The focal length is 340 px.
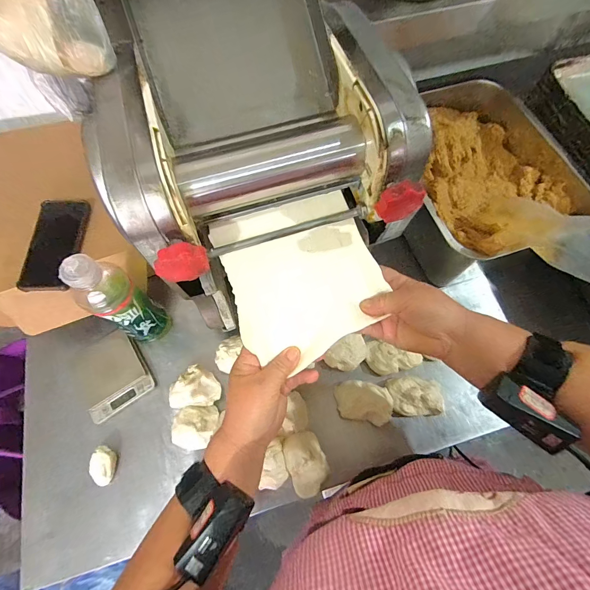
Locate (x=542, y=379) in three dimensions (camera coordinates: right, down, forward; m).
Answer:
(0.218, 0.075, 0.296)

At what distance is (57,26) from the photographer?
0.882 ft

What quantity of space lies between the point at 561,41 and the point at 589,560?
4.031 feet

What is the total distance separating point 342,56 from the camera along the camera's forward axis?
319mm

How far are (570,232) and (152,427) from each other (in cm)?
63.7

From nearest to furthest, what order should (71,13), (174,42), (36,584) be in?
1. (71,13)
2. (174,42)
3. (36,584)

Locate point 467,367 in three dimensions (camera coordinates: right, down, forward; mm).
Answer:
(173, 73, 335)

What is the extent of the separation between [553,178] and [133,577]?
775 millimetres

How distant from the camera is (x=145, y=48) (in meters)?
0.340

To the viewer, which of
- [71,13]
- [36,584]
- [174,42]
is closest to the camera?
[71,13]

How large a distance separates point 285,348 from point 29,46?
359 millimetres

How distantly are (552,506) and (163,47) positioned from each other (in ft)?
1.724

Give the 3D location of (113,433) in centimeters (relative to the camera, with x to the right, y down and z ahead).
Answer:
(-28.8, 22.0, 53.1)

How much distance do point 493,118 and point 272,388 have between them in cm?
64.3

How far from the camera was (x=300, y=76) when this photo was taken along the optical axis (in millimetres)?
364

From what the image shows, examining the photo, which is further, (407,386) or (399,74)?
(407,386)

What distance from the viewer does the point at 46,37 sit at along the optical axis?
27.9 cm

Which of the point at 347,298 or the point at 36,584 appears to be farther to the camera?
the point at 36,584

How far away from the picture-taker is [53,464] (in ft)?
1.689

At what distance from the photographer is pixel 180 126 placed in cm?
35.1

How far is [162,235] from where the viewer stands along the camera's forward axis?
0.294m

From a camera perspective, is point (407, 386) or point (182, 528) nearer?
point (182, 528)

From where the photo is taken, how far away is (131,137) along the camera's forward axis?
0.283 meters
